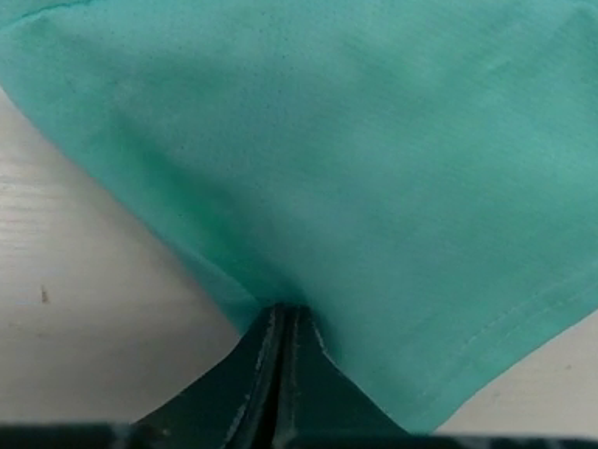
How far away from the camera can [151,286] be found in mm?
143

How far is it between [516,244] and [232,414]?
4.19 inches

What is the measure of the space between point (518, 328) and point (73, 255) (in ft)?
0.388

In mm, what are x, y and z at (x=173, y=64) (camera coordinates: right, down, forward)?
(-26, -33, 126)

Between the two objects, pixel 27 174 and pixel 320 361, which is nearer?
pixel 320 361

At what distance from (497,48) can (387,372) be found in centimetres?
8.7

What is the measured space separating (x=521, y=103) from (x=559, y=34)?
18 mm

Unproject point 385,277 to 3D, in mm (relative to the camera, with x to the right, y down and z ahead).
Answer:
(22, 14, 156)

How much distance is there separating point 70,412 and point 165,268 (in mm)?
42

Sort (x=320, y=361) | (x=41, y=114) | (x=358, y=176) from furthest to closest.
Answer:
(x=358, y=176) > (x=41, y=114) > (x=320, y=361)

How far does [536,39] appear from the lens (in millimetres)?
146

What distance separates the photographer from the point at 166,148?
0.434 feet

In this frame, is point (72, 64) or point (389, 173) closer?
point (72, 64)

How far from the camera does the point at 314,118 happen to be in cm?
13.8

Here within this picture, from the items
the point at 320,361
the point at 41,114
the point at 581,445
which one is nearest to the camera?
the point at 581,445

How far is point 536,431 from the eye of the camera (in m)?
0.184

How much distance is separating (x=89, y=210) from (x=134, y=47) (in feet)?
0.121

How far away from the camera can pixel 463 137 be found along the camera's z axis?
0.149m

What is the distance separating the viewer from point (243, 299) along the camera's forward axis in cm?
14.6

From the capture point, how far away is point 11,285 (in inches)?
5.31

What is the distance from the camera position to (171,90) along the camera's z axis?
5.05 inches

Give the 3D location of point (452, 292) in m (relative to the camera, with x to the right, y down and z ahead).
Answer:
(0.041, 0.018, 0.163)

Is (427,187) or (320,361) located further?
(427,187)
